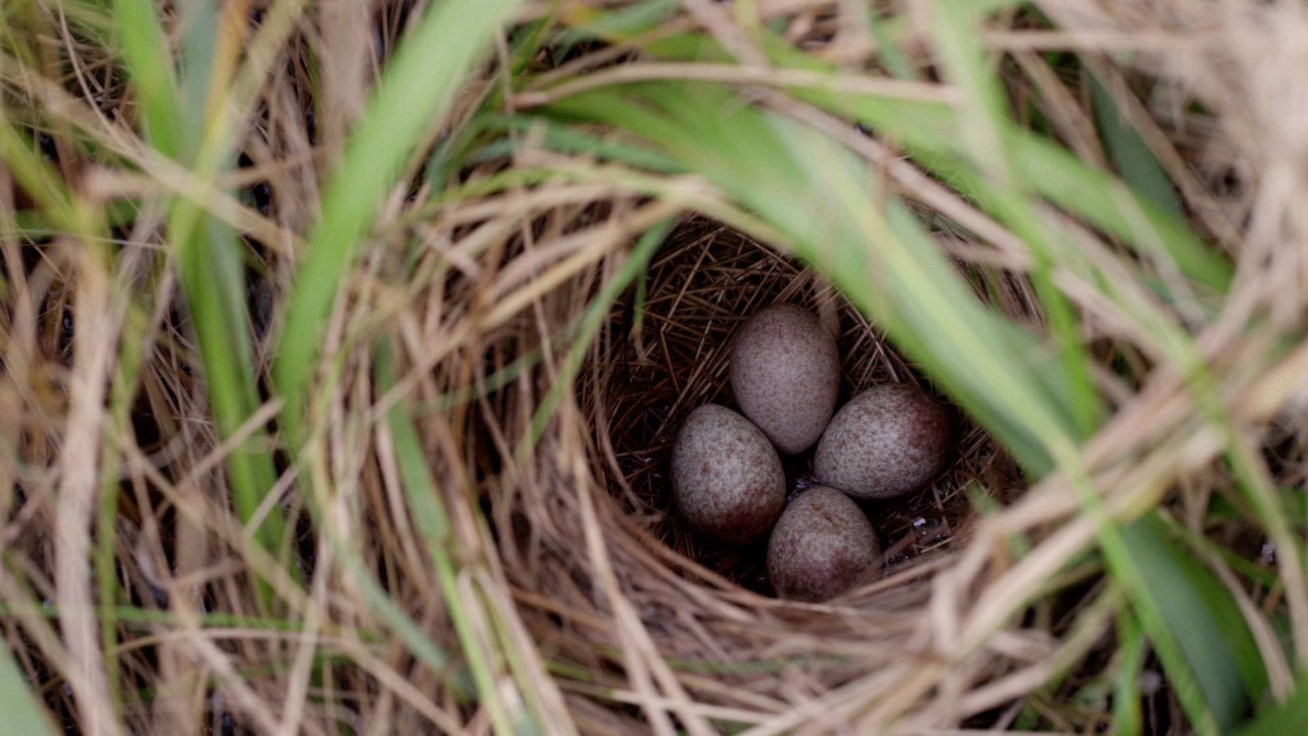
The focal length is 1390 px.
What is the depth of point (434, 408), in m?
0.193
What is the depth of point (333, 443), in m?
0.190
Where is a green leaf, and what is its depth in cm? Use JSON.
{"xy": [1197, 622], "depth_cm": 17.5}
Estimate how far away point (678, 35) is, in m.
0.187
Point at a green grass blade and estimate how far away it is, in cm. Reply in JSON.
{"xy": [853, 248], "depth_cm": 17.7}
